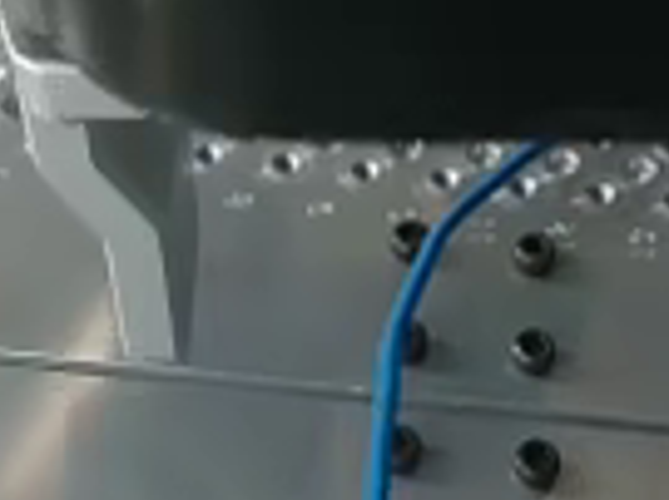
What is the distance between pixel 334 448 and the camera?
0.325m

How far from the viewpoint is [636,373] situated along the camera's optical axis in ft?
1.126

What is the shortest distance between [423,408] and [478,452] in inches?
0.63

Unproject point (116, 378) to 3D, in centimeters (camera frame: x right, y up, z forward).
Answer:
(-4.8, -2.9, 33.3)

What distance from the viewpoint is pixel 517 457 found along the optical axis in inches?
12.68

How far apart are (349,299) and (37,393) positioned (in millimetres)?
75

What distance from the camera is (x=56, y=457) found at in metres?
0.319

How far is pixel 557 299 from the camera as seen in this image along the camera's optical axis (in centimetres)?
35.7

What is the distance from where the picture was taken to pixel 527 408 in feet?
1.099

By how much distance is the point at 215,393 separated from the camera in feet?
1.090

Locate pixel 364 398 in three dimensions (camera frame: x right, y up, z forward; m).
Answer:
(0.007, -0.033, 0.334)

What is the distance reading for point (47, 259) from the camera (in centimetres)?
35.4

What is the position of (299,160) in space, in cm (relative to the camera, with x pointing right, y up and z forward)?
(-0.9, 2.3, 38.1)

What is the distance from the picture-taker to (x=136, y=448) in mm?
322

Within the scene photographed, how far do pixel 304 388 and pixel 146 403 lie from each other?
0.115 ft
